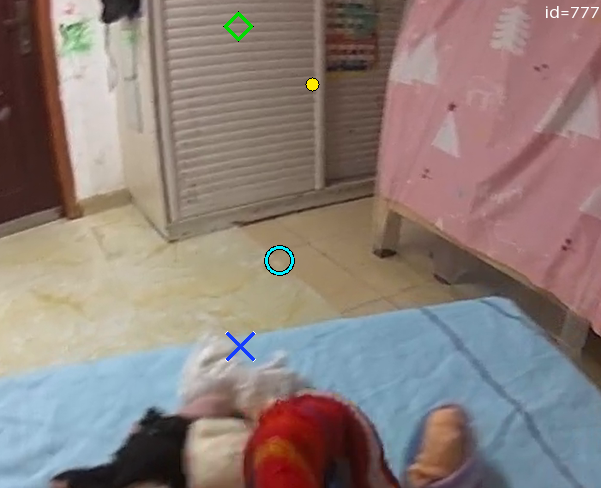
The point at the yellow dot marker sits 2.3m from the camera.
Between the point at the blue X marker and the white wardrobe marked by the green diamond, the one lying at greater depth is the white wardrobe marked by the green diamond.
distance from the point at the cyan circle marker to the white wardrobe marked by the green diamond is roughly 1.0m
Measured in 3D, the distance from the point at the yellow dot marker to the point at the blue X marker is 2.1m.
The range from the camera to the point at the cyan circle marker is 2.1m.
